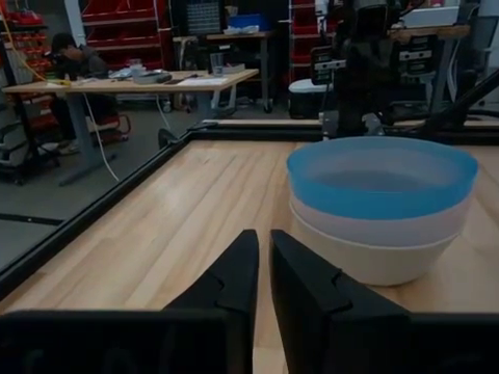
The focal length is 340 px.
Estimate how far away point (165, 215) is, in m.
0.47
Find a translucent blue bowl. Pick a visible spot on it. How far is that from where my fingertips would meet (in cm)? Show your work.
Where the fingertips would meet: pixel (269, 249), depth ≈ 11.0 cm
Translucent blue bowl: pixel (366, 177), depth ≈ 39.8 cm
Forward = object depth - fingertip depth = 39.8 - 11.0 = 28.8 cm
Right of the fingertips ≈ 14.1 cm
Down from the fingertips ≈ -3.5 cm
Straight-line distance = √(forward² + right² + down²) = √(28.8² + 14.1² + (-3.5)²) = 32.3 cm
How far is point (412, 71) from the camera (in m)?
2.33
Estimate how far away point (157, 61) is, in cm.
432.5
